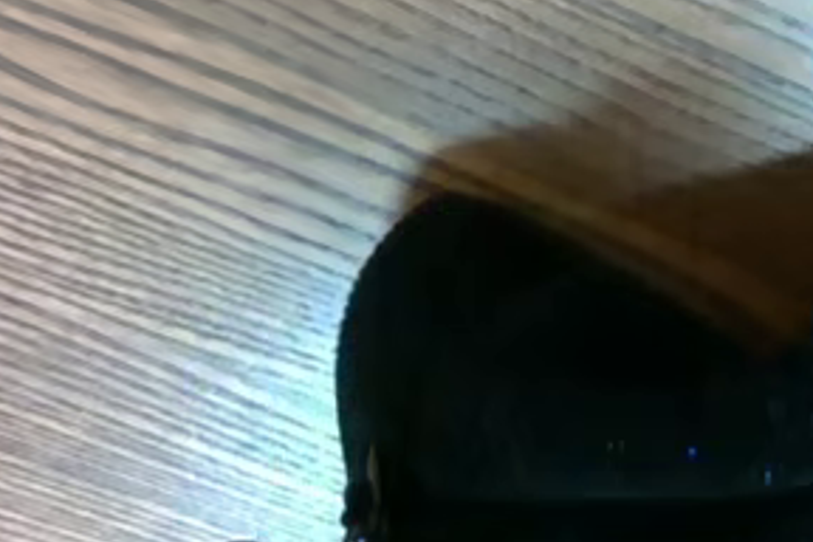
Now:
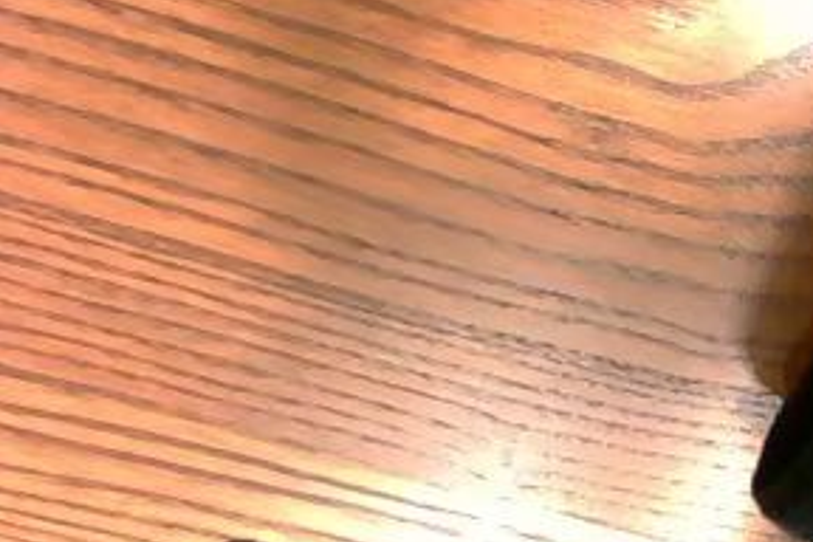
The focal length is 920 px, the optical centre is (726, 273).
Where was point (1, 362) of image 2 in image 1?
out of view
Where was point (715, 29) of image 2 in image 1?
out of view
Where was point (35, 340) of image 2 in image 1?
out of view
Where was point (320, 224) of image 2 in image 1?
out of view
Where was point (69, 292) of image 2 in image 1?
out of view
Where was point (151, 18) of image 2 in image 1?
out of view
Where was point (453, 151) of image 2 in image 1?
out of view
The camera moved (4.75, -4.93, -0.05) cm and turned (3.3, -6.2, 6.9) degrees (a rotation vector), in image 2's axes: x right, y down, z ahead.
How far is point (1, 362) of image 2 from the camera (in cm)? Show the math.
Same point in image 1: out of view, so can't triangulate
Depth ≈ 18.5 cm
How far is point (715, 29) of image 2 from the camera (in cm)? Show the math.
Same point in image 1: out of view, so can't triangulate
Depth ≈ 16.4 cm
